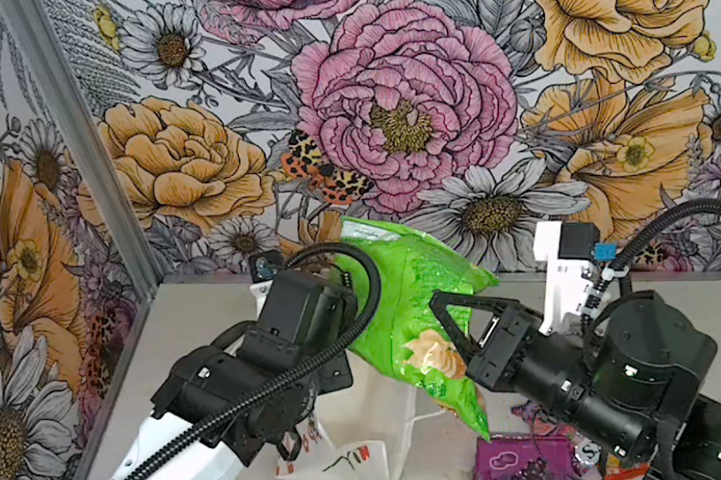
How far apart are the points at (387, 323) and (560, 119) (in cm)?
59.2
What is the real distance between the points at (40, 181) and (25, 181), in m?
0.03
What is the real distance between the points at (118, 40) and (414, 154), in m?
0.44
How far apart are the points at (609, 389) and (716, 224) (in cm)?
86.4
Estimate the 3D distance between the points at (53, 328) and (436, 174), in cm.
61.9
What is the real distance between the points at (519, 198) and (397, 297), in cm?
60.5
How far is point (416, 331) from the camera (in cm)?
57.8
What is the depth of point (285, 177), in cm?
110.0
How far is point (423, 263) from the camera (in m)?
0.59
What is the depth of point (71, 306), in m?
1.02
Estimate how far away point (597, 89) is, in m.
0.99
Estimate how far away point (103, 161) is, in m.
1.04
